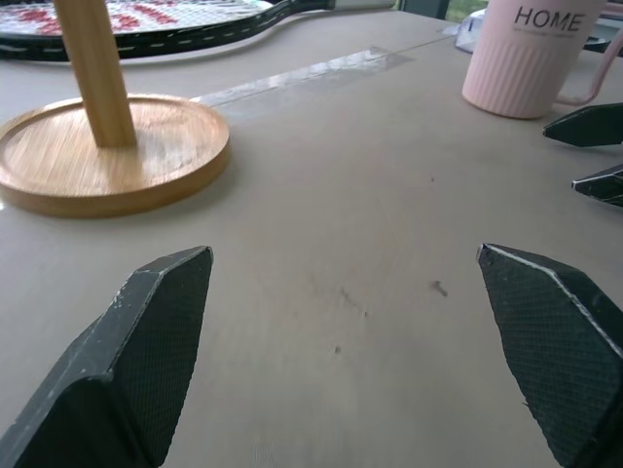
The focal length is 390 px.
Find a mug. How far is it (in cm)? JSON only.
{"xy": [534, 53], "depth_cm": 27.5}
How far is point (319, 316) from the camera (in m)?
0.145
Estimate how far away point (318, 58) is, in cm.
40.3
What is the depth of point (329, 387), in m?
0.124
